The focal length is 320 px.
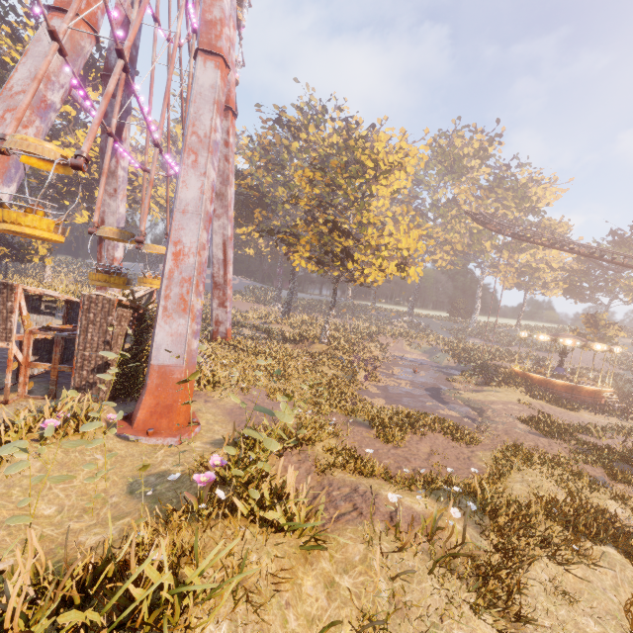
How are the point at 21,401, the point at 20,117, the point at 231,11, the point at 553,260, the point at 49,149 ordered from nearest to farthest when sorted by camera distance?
the point at 49,149, the point at 20,117, the point at 21,401, the point at 231,11, the point at 553,260

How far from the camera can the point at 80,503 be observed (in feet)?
23.3

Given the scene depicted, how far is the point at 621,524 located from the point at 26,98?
843 inches

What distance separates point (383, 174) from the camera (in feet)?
79.5

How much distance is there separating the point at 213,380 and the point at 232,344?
33.9 feet

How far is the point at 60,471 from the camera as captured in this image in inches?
302

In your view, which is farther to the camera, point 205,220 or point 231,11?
point 231,11

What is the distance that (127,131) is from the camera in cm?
1905

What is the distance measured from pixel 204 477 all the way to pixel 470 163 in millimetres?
72783

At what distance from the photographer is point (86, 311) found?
35.3ft

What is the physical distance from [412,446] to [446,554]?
6.05 m

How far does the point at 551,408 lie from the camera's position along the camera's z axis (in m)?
22.3

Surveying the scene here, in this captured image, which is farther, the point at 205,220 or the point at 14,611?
the point at 205,220

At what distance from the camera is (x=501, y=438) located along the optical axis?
15.2m

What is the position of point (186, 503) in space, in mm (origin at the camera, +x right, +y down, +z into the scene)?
(-2496, 3597, 6074)

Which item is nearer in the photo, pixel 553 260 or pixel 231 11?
pixel 231 11

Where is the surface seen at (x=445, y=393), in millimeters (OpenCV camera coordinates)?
(9775, 5805, 23969)

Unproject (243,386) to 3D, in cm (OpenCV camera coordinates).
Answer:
(-347, 333, 1512)

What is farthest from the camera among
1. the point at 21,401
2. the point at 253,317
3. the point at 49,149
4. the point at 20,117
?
the point at 253,317

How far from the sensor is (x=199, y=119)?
44.2ft

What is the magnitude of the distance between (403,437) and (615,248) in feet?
196

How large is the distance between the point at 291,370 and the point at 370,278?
14.5m

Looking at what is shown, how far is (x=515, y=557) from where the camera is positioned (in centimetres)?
670
